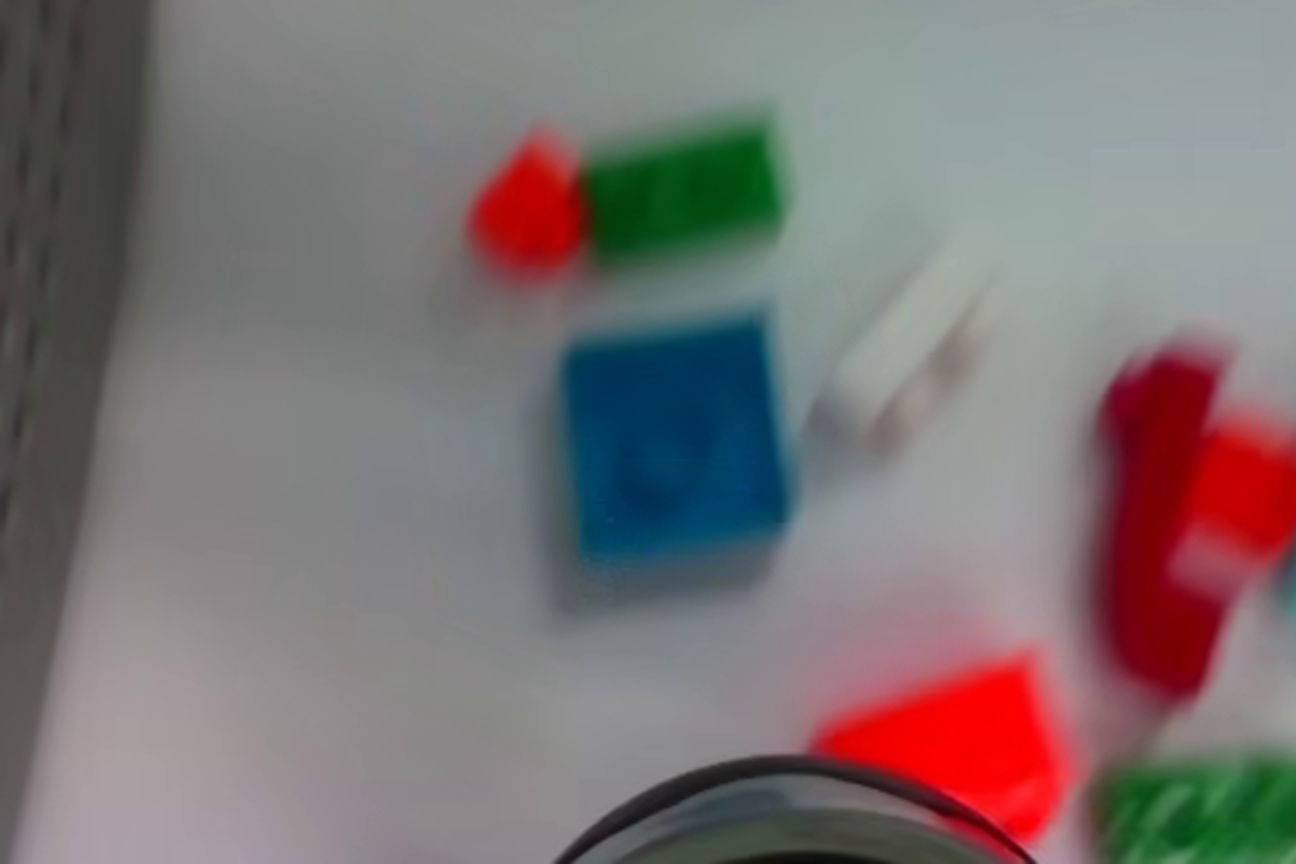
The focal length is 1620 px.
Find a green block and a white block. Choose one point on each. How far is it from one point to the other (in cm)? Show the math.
Green block: pixel (692, 190), depth ≈ 26.2 cm
White block: pixel (924, 342), depth ≈ 25.0 cm
Difference across the image ≈ 4.3 cm
Depth difference = 26.2 − 25.0 = 1.2 cm
Straight-line distance = √(difference across the image² + depth difference²) = √(4.3² + 1.2²) = 4.5 cm
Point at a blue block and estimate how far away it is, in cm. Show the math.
Position in the image: (676, 409)
Edge pixels: (658, 335), (689, 552)
Size in pixels = √((689 − 658)² + (552 − 335)²) = 219 px
True size ≈ 3.4 cm
Distance = focal length × true size ÷ size in pixels = 1620 × 3.4 ÷ 219 = 25.2 cm
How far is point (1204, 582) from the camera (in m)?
0.244
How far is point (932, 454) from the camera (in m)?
0.260
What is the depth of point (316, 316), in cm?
26.4
